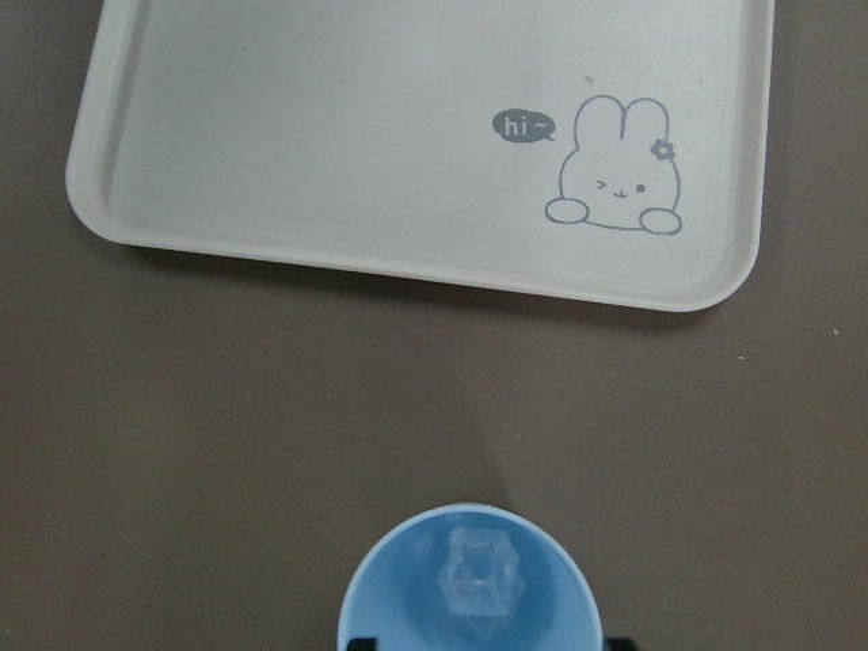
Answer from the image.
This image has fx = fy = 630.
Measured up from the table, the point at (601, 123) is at 0.000 meters.
